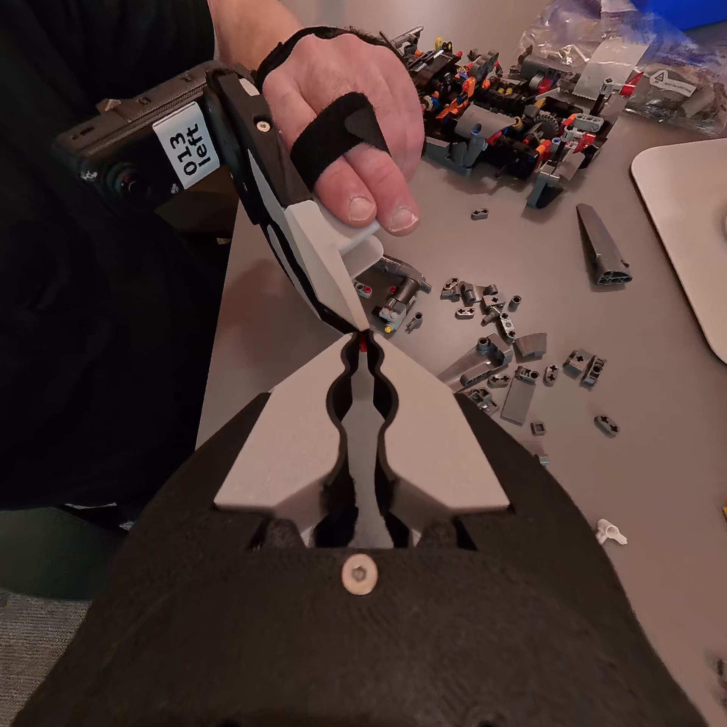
1. Does the small grey sub-assembly at pixel (397, 306) lie beyond 60 cm of the camera? Return a boolean.
false
2. How far apart are the spot at (69, 398) and the small grey sub-assembly at pixel (397, 306) in real space, point to point? Tell me briefly.
It comes to 27.2 cm.
3. Work out how far the spot at (39, 69) is from the spot at (448, 600). Tell me briefly.
I'd say 39.5 cm.
